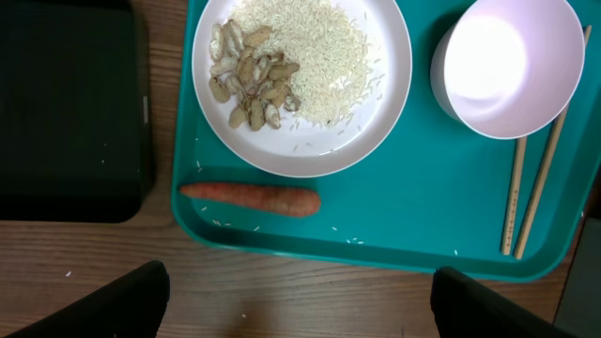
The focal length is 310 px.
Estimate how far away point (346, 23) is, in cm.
26.1
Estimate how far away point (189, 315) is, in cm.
32.4
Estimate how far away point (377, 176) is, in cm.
30.4
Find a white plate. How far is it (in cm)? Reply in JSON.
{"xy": [329, 151], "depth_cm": 29.0}
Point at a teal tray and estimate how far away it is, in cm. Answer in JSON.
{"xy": [420, 209], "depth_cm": 31.6}
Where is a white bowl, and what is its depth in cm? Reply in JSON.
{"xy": [508, 62], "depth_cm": 28.3}
